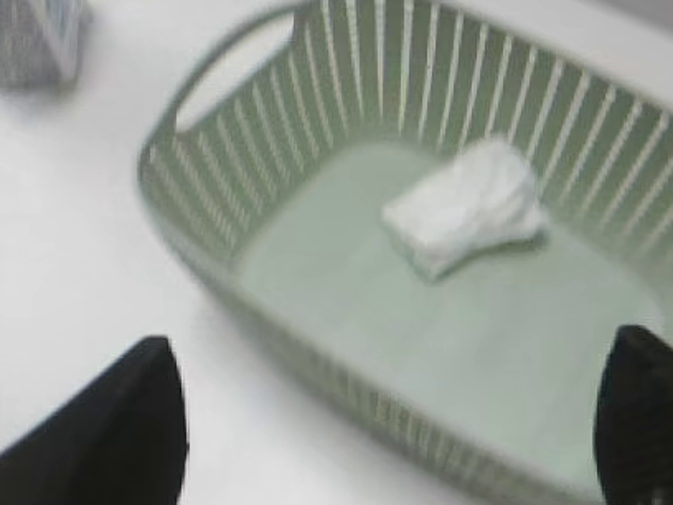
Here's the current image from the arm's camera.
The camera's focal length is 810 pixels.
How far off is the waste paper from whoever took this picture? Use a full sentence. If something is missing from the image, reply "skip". By my estimate, the waste paper is 329 mm from the camera.
